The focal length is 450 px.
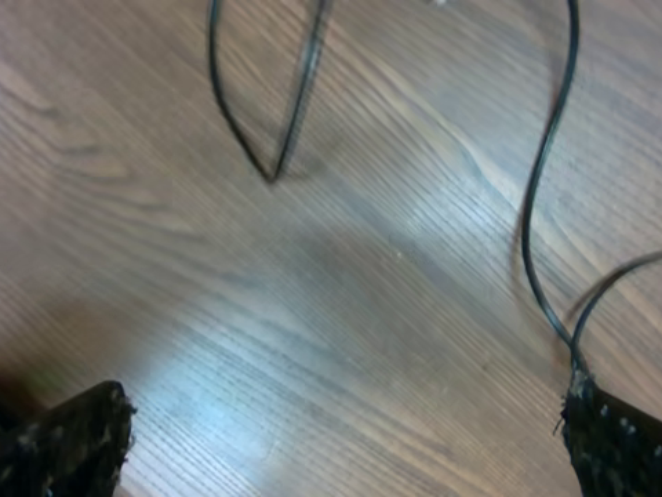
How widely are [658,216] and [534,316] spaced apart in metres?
0.098

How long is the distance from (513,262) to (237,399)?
21.4 centimetres

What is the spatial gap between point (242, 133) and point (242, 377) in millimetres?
170

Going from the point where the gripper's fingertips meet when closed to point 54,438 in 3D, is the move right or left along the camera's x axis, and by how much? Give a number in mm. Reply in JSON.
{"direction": "left", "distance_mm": 48}

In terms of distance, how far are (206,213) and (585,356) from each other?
272 millimetres

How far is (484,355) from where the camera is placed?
296mm

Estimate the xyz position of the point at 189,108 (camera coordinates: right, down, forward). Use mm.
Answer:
(-94, -93, 302)

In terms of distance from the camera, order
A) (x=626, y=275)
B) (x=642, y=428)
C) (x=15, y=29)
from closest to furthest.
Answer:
(x=642, y=428), (x=626, y=275), (x=15, y=29)

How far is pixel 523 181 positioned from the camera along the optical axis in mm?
279

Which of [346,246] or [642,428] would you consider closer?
[642,428]

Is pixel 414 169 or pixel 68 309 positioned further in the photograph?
pixel 68 309

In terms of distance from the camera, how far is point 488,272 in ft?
0.948

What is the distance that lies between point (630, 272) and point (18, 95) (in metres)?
0.428

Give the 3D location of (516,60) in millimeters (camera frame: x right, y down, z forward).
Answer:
(114, -116, 270)

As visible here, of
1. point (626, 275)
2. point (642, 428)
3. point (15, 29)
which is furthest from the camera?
point (15, 29)

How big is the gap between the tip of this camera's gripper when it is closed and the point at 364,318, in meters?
0.211

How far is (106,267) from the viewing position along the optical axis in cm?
32.6

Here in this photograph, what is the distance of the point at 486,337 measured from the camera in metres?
0.295

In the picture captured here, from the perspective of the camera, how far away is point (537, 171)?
27.6 cm

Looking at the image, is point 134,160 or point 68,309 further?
point 68,309

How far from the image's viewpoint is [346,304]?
30.5 cm

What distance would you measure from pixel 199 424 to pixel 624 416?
31.3 cm

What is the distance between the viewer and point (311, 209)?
0.300 metres

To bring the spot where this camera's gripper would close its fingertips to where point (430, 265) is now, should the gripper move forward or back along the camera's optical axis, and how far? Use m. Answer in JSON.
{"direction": "forward", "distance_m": 0.199}

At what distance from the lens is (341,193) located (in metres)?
0.296

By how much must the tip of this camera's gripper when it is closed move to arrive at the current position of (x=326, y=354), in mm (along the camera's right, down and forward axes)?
(-6, 39, 216)

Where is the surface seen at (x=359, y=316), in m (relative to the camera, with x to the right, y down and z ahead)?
(0.020, 0.046, 0.305)
